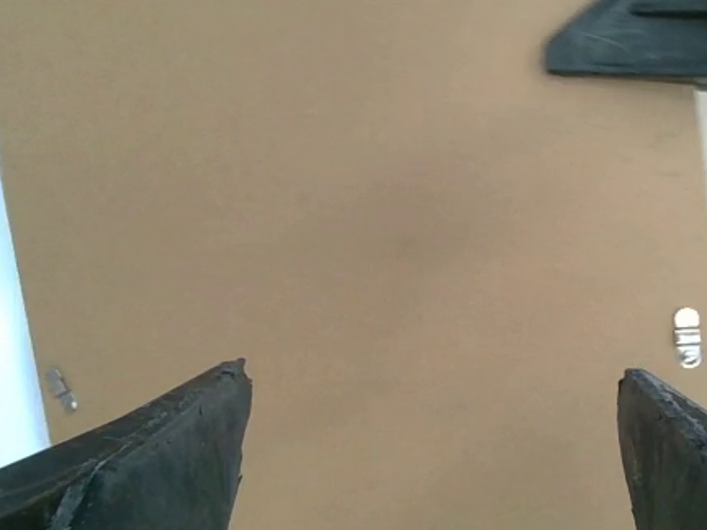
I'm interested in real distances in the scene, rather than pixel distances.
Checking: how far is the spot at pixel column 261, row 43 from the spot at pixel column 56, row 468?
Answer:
22.8 centimeters.
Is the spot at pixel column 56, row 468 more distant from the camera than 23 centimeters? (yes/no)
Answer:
No.
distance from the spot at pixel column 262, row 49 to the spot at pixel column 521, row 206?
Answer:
12.2 centimeters.
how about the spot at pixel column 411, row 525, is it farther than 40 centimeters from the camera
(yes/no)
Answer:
No.
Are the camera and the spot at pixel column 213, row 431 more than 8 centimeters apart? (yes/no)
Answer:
Yes.
